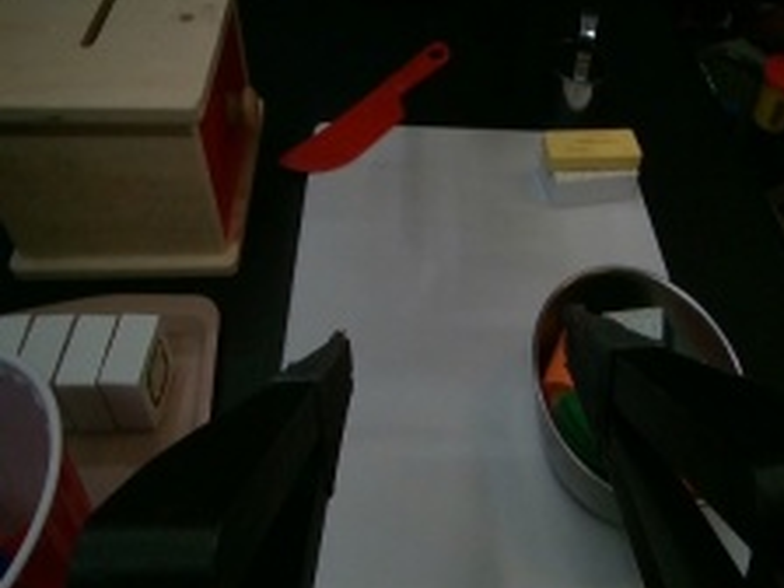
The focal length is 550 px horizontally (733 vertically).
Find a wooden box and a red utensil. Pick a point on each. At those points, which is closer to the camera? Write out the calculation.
Wooden box: at (124, 75), depth ≈ 31.3 cm
Red utensil: at (365, 117), depth ≈ 47.1 cm
Comparison: 31.3 < 47.1
Closer to the camera: wooden box
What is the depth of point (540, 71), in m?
0.529
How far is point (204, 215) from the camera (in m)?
0.350
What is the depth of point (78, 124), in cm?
30.5
